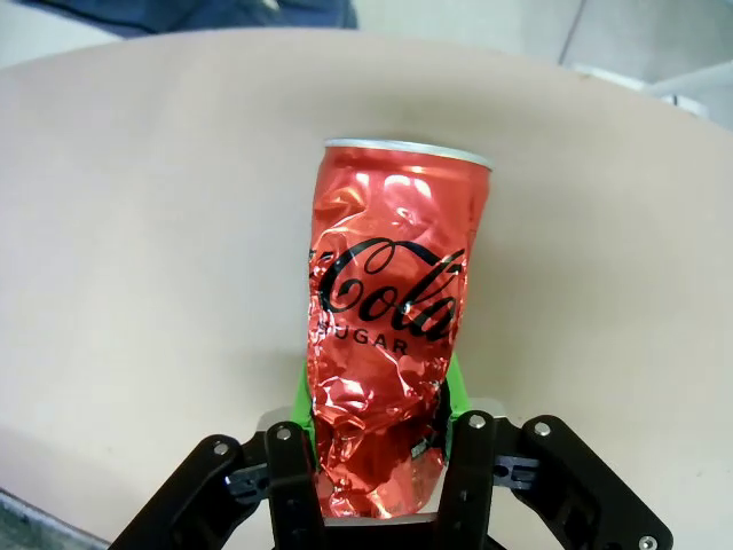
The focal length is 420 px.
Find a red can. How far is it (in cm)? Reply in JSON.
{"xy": [397, 205], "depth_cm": 10.3}
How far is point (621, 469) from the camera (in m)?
0.17
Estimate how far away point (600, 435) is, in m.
0.17
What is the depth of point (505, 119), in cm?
13.8
